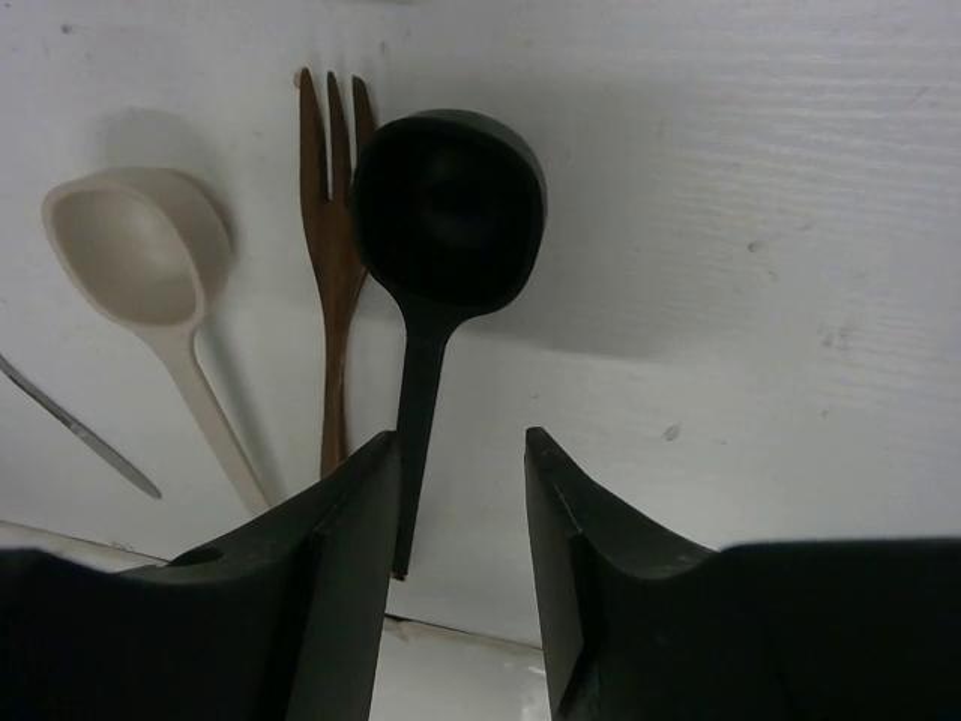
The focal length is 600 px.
Prompt: What side-to-side motion aligns the claw with the small silver fork at x=75, y=428? Answer in centimetres.
Response: left 16.3 centimeters

Prompt: What side-to-side motion aligns the claw with the black spoon at x=448, y=197? Answer in centimetres.
Response: left 0.3 centimeters

Prompt: gripper pushed 2.8 centimeters where it points... still short of the black spoon at x=448, y=197?
Response: yep

Prompt: How far forward until the jaws are level with the small silver fork at x=75, y=428? Answer in centimetres.
Response: 5.5 centimeters

